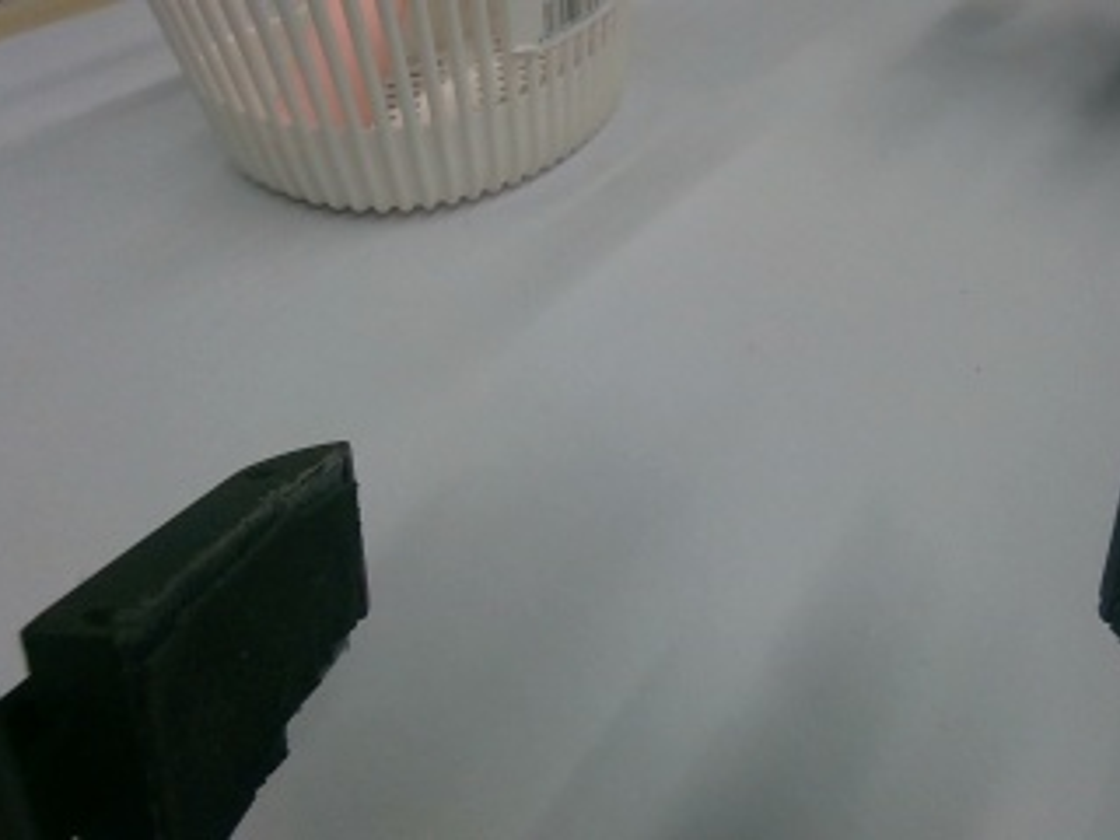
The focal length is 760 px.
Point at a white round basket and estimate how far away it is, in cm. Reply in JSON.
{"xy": [390, 103], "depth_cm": 21.1}
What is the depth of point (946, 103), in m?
0.311
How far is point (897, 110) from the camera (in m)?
0.307
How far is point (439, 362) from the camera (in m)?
0.207
